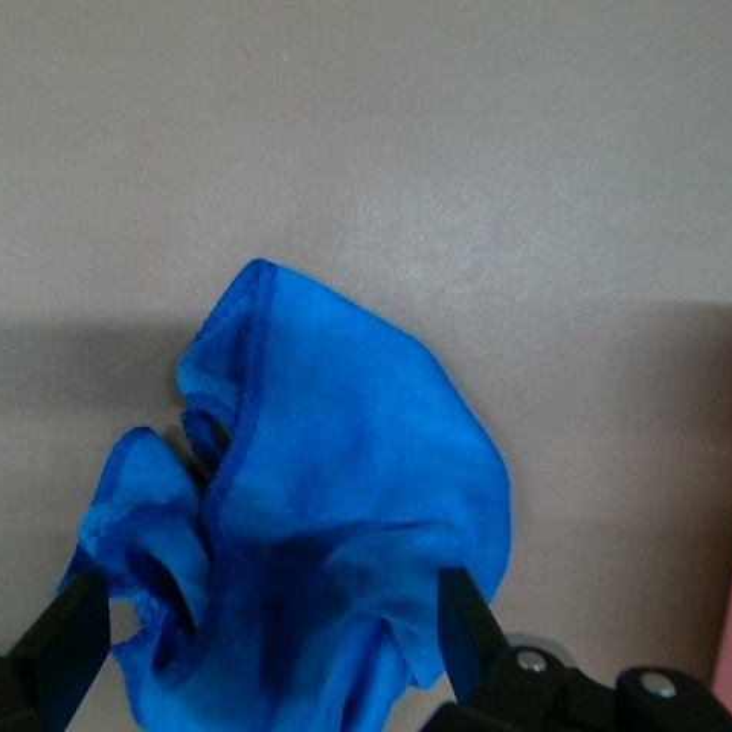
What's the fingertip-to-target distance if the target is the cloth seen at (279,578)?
1.2 cm.
